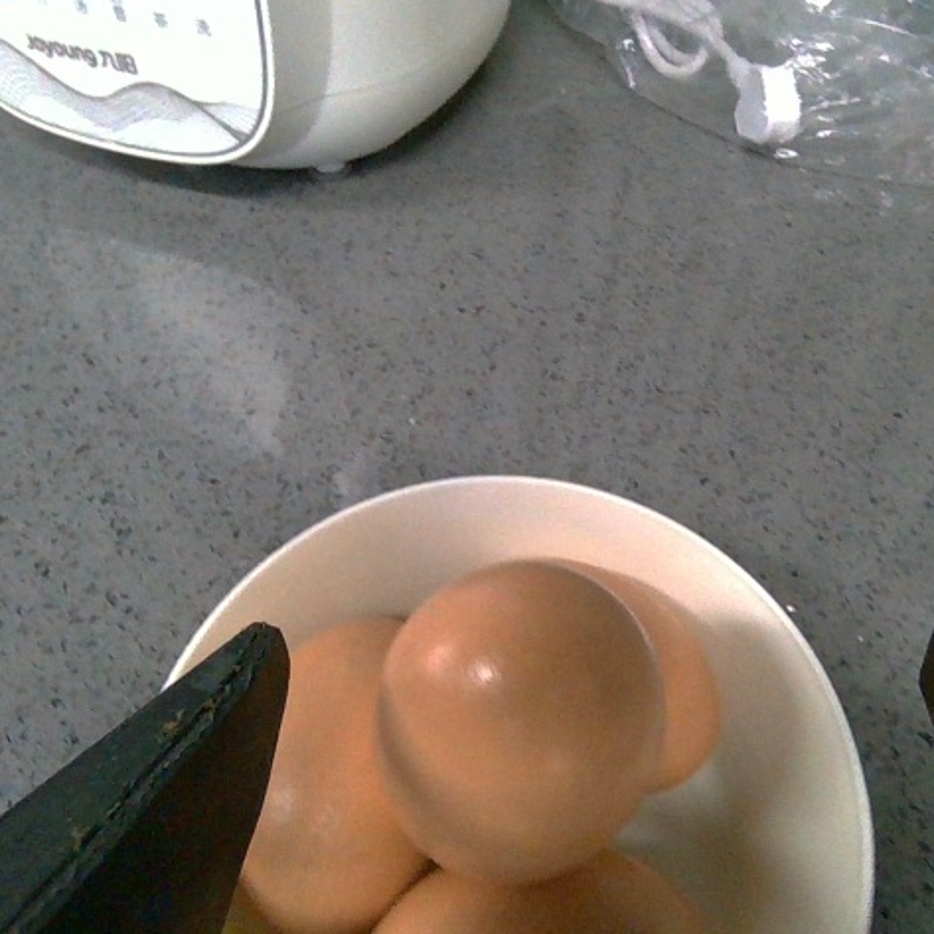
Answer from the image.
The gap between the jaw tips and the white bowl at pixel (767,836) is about 0.06 meters.
